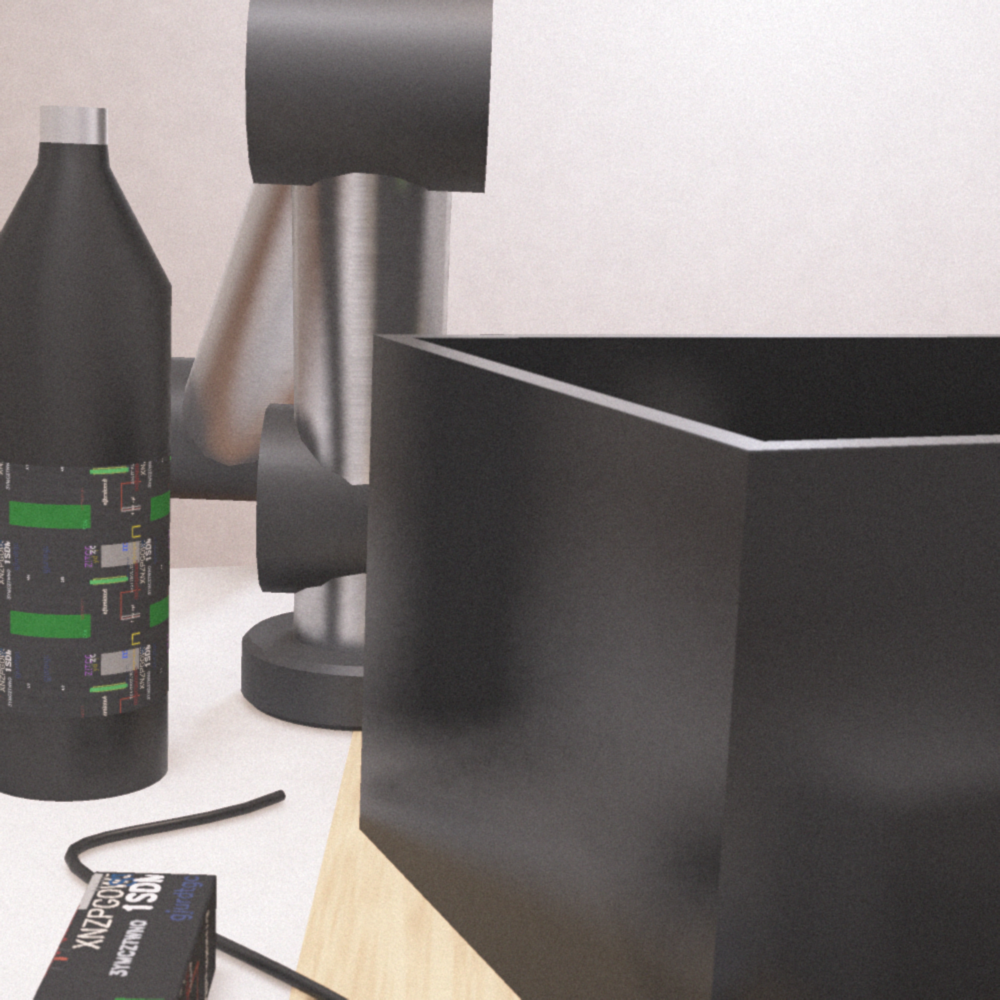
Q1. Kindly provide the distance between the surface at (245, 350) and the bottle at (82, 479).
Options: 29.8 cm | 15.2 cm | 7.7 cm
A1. 29.8 cm

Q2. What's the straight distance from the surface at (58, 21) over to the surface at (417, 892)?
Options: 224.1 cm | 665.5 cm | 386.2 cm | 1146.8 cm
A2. 386.2 cm

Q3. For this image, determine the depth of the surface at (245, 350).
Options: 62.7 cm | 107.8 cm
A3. 107.8 cm

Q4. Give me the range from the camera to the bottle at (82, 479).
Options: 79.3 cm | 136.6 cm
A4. 79.3 cm

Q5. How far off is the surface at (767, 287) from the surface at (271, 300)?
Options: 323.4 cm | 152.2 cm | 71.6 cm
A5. 323.4 cm

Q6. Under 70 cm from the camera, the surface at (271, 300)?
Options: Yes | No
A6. No

